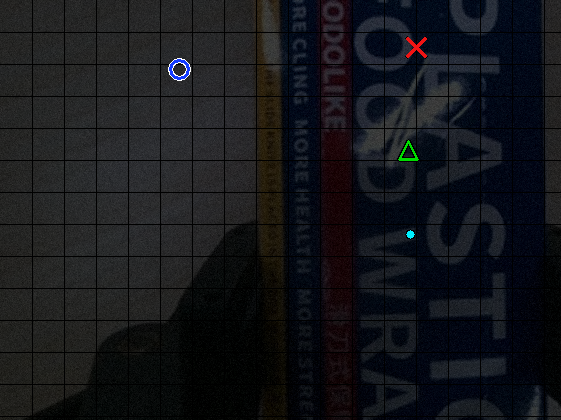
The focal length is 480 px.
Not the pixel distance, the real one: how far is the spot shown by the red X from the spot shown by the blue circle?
11.2 cm
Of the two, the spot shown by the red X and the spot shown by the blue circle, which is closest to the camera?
the spot shown by the red X
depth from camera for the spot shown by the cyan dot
8.1 cm
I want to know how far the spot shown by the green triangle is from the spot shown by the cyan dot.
1.5 cm
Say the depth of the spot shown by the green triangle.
8.1 cm
